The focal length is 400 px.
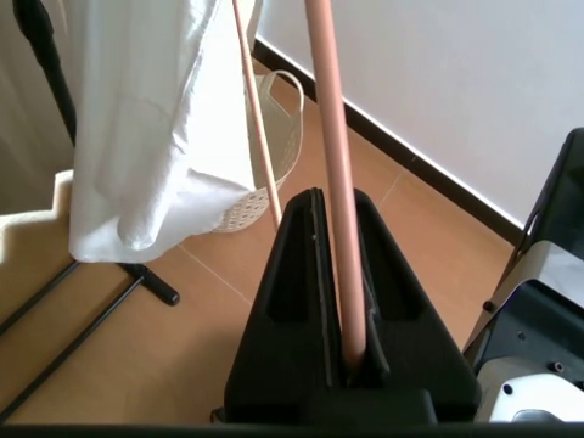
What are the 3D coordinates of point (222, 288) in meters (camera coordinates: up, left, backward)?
(-0.215, 0.214, -1.227)

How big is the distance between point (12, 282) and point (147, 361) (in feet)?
1.43

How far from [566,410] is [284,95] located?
1518 mm

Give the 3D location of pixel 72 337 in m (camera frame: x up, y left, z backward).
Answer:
(-0.318, 0.588, -1.070)

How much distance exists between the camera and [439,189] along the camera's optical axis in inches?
62.27

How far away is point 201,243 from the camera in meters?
1.28

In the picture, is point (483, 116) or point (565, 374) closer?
point (565, 374)

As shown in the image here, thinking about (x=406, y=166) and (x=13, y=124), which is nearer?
(x=13, y=124)

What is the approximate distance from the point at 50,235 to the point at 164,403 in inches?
23.49

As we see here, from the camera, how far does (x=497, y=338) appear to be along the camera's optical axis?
1.083 feet

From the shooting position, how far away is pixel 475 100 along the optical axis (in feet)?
4.21

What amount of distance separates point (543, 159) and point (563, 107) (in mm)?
199

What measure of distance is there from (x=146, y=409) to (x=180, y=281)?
0.36 meters

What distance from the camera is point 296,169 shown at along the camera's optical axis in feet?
4.93

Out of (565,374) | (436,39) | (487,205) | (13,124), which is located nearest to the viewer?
(565,374)

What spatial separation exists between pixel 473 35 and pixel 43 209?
1368mm

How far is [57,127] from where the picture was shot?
1.06 meters

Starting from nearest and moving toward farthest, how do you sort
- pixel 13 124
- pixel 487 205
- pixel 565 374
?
pixel 565 374
pixel 13 124
pixel 487 205

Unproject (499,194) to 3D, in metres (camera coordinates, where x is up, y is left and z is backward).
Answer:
(0.095, -0.789, -1.488)

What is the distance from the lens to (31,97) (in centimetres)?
93.8

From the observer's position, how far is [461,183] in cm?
153.7

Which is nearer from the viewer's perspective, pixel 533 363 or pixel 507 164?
pixel 533 363

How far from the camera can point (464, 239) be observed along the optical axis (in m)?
1.51
